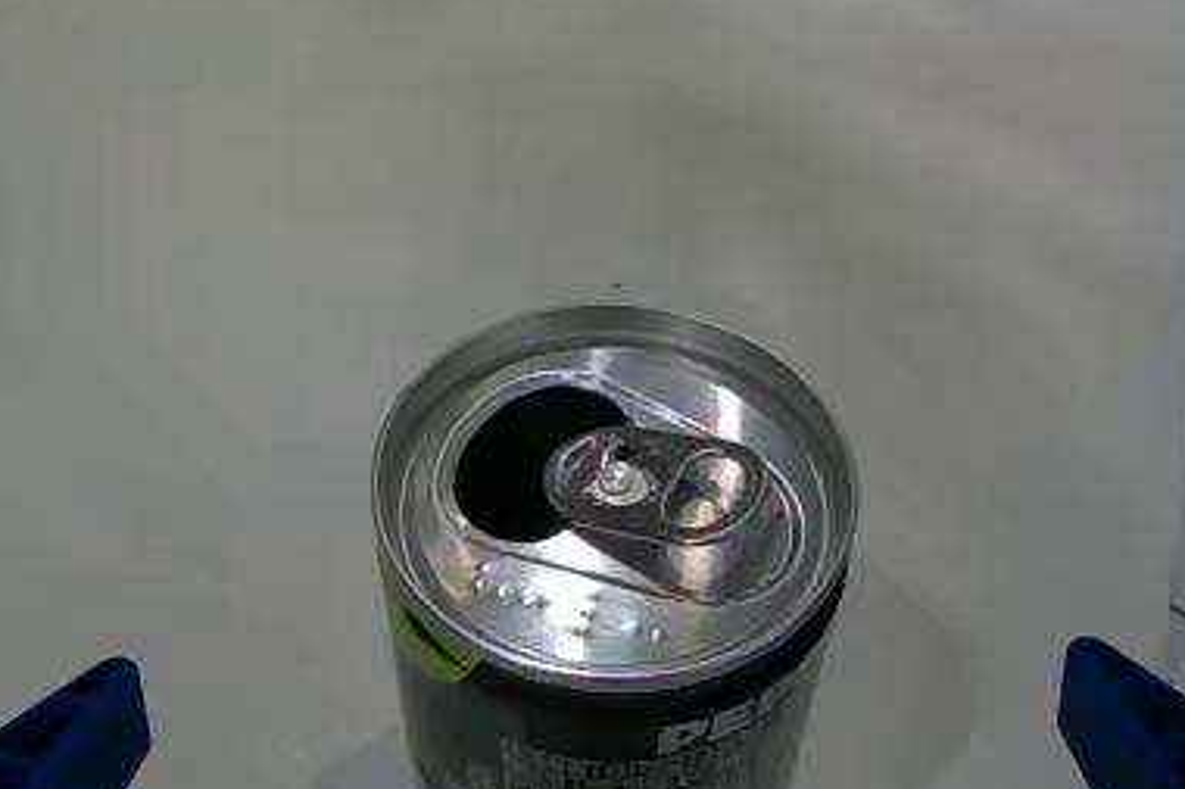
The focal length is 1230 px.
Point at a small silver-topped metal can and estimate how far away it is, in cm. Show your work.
Pixel: (612, 606)
Opposite edges: (399, 680), (822, 650)
Size in pixels = sqrt((822 - 399)**2 + (680 - 650)**2) = 424 px
True size ~ 4.6 cm
Distance = focal length * true size / size in pixels = 1230 * 4.6 / 424 = 13.3 cm
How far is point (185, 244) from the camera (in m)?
0.32
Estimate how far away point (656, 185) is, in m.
0.34
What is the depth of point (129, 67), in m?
0.38
